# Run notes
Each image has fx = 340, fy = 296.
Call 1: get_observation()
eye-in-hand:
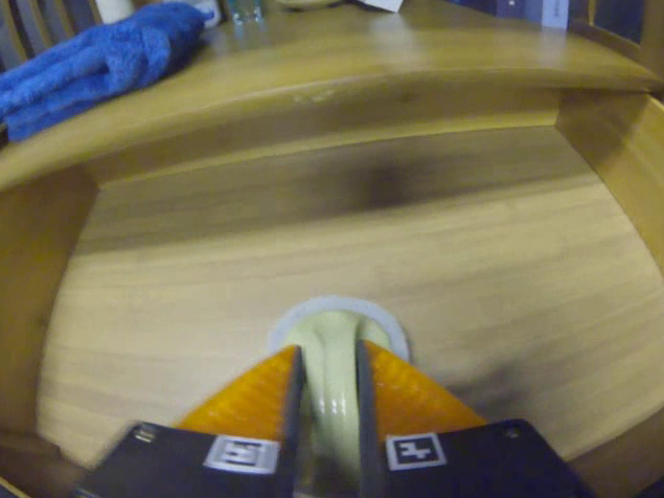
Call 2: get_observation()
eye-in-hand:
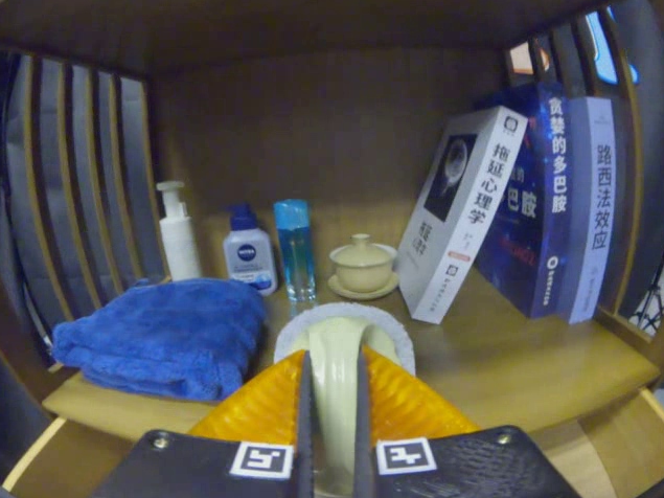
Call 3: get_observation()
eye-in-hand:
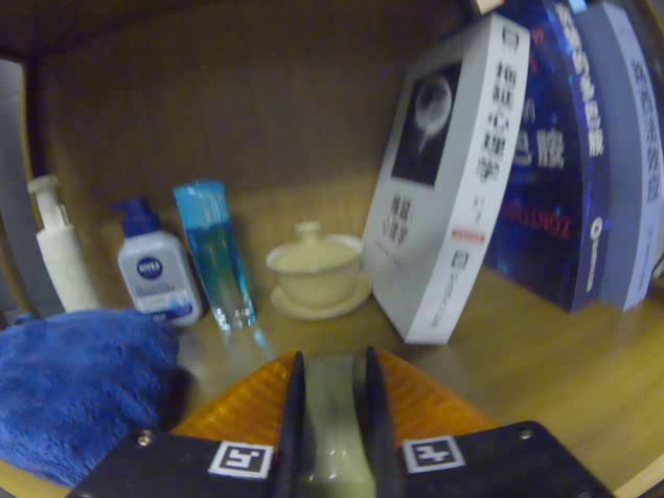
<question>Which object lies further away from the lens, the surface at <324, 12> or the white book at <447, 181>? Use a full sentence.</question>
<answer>Of the two, the surface at <324, 12> and the white book at <447, 181>, the farther is the surface at <324, 12>.</answer>
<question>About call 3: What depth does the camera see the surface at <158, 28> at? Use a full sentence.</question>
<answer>In camera coordinates, the surface at <158, 28> has a depth of 26.1cm.</answer>
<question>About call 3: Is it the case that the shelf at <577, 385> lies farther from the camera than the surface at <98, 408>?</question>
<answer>yes</answer>
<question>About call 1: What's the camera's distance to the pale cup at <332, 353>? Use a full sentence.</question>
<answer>From where the picture was taken, the pale cup at <332, 353> is about 14.3cm away.</answer>
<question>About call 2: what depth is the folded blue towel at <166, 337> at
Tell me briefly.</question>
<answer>The folded blue towel at <166, 337> sits 24.0cm from the camera.</answer>
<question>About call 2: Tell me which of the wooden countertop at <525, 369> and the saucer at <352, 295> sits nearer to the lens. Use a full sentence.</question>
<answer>Measured from the camera, the closer of the wooden countertop at <525, 369> and the saucer at <352, 295> is the wooden countertop.</answer>
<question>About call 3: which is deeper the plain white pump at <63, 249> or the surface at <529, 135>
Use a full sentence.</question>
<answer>Ranking the plain white pump at <63, 249> and the surface at <529, 135> by depth, the farther comes out as the plain white pump at <63, 249>.</answer>
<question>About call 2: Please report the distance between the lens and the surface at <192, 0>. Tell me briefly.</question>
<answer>The surface at <192, 0> sits 20.1cm from the camera.</answer>
